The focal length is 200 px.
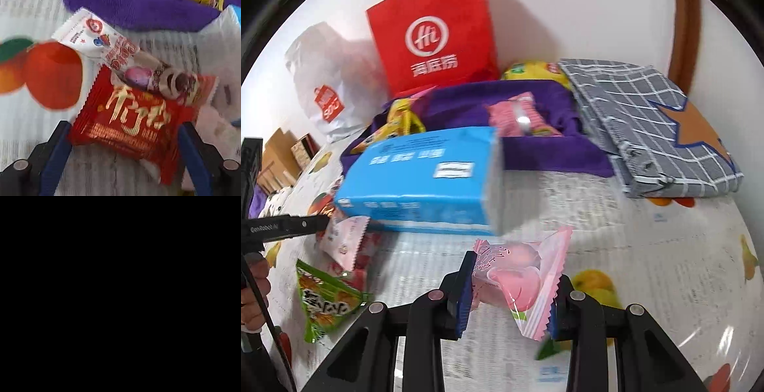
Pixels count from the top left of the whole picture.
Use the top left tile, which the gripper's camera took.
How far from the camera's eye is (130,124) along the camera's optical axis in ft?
0.371

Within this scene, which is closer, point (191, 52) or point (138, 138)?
point (138, 138)

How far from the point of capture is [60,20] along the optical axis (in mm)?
145

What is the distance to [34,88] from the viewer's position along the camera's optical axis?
0.125m

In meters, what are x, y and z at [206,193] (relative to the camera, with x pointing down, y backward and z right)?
(0.039, -0.070, 0.034)

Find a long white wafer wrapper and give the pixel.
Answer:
(108,45)

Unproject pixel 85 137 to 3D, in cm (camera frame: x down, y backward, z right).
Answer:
(2.2, -11.0, -2.0)

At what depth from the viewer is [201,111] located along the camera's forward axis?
0.399 feet

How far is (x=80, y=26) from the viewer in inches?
5.20

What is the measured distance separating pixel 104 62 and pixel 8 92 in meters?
0.068

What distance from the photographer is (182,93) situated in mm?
133

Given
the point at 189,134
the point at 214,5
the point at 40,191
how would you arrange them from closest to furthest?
the point at 40,191 → the point at 189,134 → the point at 214,5

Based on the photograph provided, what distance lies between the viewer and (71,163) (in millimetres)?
119

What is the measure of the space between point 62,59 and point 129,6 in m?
0.061

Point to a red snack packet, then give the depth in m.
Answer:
(136, 118), 0.115 m

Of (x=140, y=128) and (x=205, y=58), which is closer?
(x=140, y=128)

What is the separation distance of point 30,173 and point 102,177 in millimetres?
56

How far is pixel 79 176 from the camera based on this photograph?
11.8 cm

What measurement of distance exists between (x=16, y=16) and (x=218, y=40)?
0.162m
